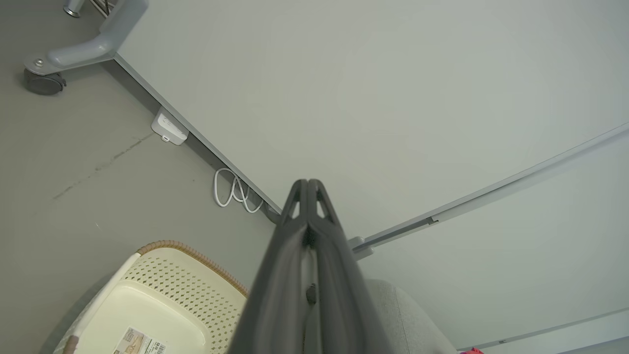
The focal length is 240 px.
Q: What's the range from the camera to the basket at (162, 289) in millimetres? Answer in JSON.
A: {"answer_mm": 462}
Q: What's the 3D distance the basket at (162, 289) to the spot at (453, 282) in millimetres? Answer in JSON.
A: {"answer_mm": 1115}
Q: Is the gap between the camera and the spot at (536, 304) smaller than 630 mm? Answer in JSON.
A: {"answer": false}
